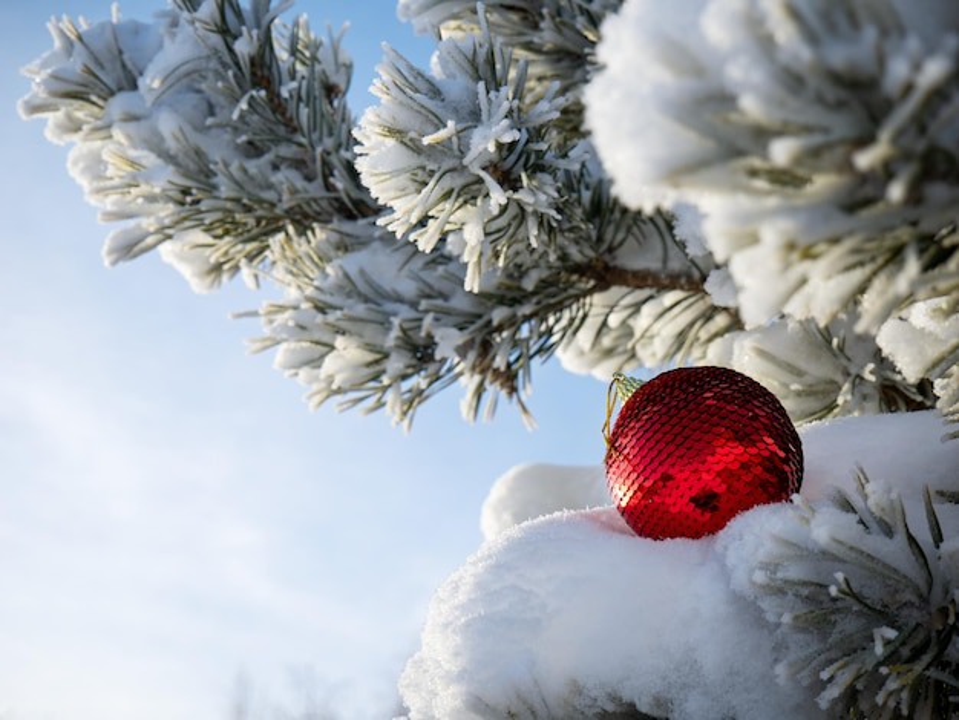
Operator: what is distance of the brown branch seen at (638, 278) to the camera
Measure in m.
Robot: 0.797 m, roughly.
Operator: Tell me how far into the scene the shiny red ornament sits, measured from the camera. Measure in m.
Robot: Maybe 0.532 m.
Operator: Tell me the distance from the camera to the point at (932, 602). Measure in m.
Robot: The camera is 0.476 m from the point at (932, 602).
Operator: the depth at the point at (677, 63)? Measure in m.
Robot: It's 0.404 m away.
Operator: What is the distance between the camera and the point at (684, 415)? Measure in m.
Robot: Somewhere near 0.538 m.
